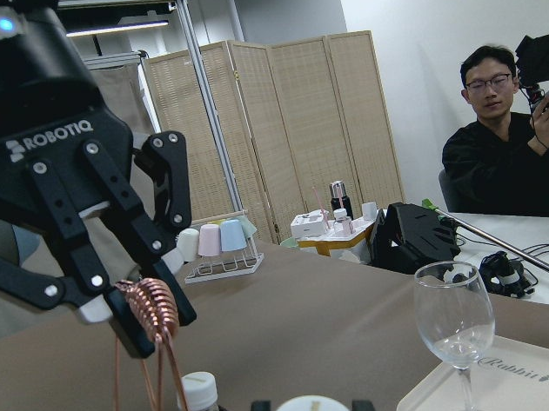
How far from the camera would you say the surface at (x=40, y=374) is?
88.9 centimeters

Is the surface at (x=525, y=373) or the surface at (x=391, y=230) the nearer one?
the surface at (x=525, y=373)

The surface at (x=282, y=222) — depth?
213.4 centimeters

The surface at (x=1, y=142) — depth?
18.6 centimeters

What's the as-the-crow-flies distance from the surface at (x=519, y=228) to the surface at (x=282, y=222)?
114.4 centimeters

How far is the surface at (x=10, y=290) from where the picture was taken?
16.8 centimeters

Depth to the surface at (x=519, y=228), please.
124.9 centimeters

